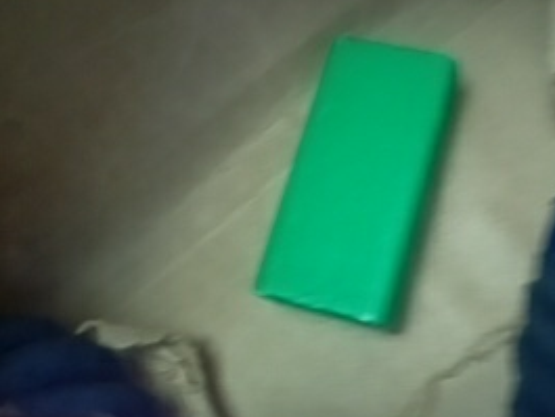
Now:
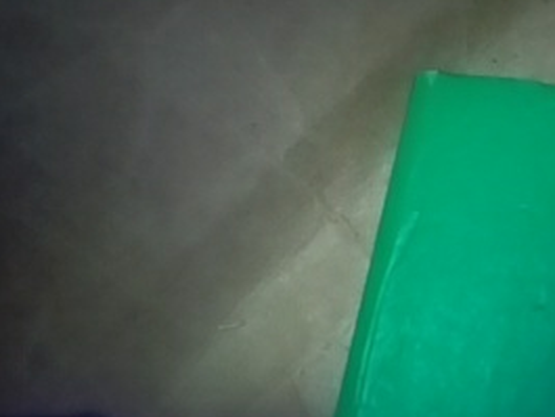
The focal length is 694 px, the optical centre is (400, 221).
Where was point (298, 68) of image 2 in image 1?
[273, 29]
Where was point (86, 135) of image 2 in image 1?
[158, 51]
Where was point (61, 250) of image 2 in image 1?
[136, 113]
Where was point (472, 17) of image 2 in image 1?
[370, 11]
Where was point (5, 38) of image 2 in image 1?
out of view
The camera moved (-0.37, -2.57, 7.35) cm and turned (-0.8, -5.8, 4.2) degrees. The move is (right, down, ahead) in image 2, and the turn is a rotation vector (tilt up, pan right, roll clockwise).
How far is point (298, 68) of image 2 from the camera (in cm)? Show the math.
Same point in image 1: (273, 29)
Lens distortion: small
With the camera's turn undone = (273, 29) rotated by (0.8, 5.8, -4.2) degrees = (330, 29)
Parallax in y = 29 - 68 = -39 px
Pixels from centre = 29 - 221 = -192 px
Depth = (focal length * move down - pixels from centre * move ahead) / parallax = (694 * (-2.57) - (-192) * 7.35) / (-39) = (-1783.58 - (-1411.2)) / (-39) = -372.38 / (-39) = 9.5 cm
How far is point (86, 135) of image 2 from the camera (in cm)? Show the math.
Same point in image 1: (158, 51)
Lens distortion: small
With the camera's turn undone = (158, 51) rotated by (0.8, 5.8, -4.2) degrees = (222, 61)
Parallax in x = 222 - 86 = 136 px
Pixels from centre = 222 - 400 = -178 px
Depth = (focal length * move right - pixels from centre * move ahead) / parallax = (694 * (-0.37) - (-178) * 7.35) / 136 = (-256.78 - (-1308.3)) / 136 = 1051.52 / 136 = 7.7 cm
